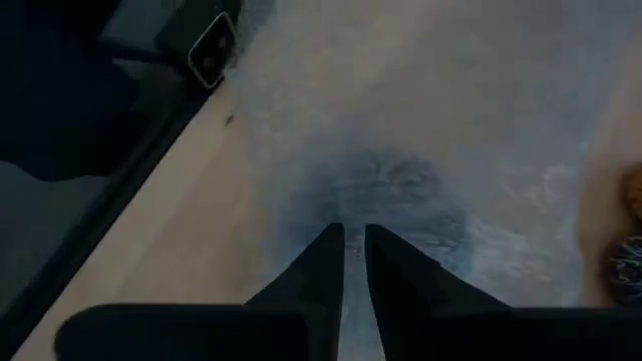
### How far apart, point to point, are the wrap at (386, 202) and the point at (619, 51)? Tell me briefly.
Straight line: 9.8in.

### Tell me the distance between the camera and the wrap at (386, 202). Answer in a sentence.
The depth is 9.7in.

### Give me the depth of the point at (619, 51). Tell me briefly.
11.1in, roughly.

